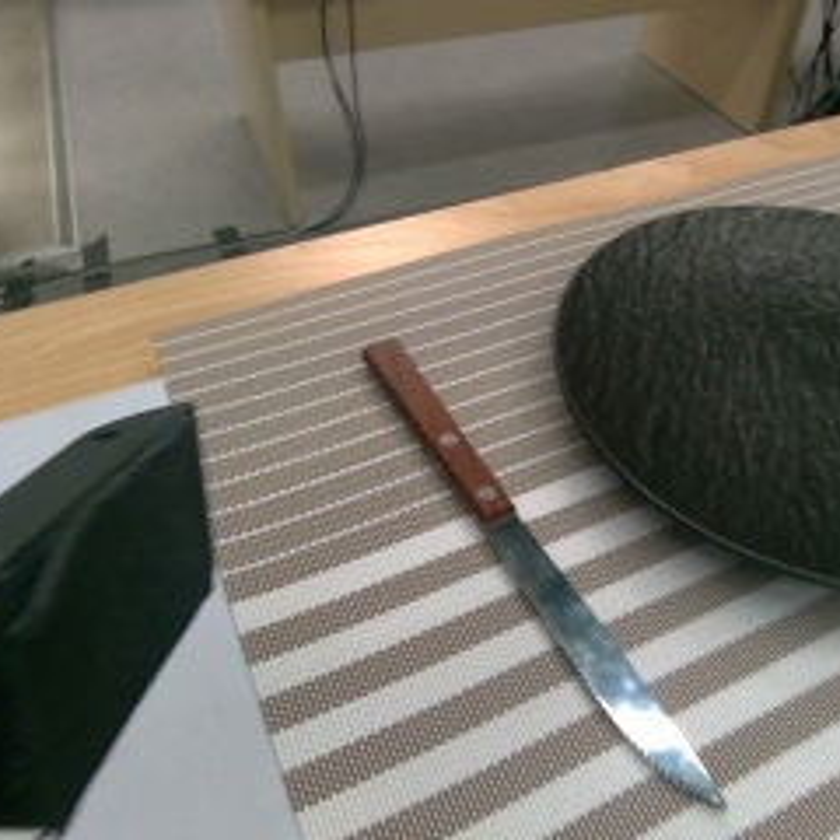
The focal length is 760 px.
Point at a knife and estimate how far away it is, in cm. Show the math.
Pixel: (533, 565)
Edge pixels: (370, 348), (697, 799)
Size in the image = sqrt((697 - 370)^2 + (799 - 348)^2) = 557 px
Actual size ≈ 19.6 cm
Distance = focal length * actual size / size in the image = 760 * 19.6 / 557 = 26.7 cm
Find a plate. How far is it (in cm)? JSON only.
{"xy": [820, 383], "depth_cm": 30.3}
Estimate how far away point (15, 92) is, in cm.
205.4
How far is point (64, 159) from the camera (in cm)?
181.1
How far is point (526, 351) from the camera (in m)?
0.325
